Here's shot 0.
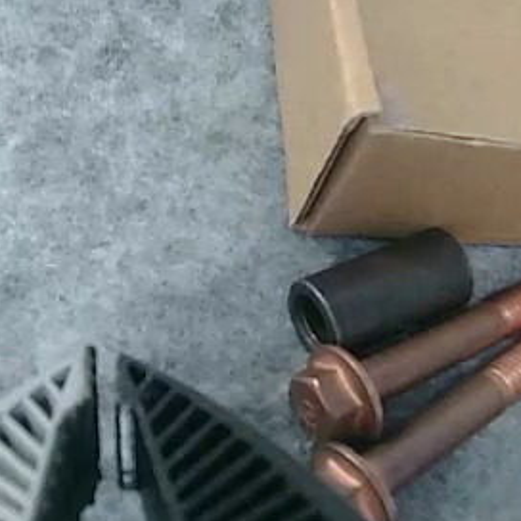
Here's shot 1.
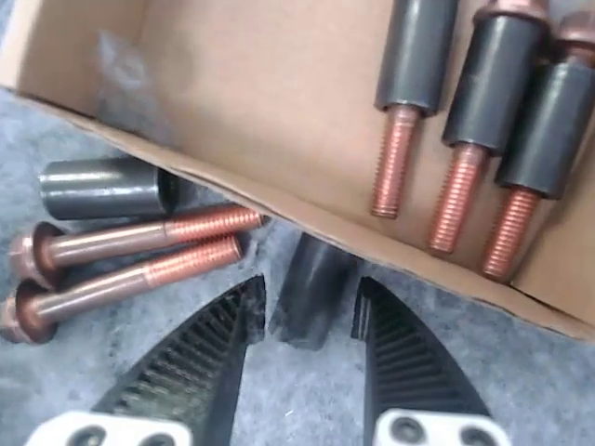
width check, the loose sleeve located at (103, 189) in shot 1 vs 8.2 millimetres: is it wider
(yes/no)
yes

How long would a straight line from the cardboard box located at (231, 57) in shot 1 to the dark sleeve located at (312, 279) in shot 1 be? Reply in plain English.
distance from the cardboard box located at (231, 57) in shot 1 to the dark sleeve located at (312, 279) in shot 1 is roughly 78 millimetres

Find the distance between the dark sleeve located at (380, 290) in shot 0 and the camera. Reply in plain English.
The distance from the camera to the dark sleeve located at (380, 290) in shot 0 is 171 millimetres.

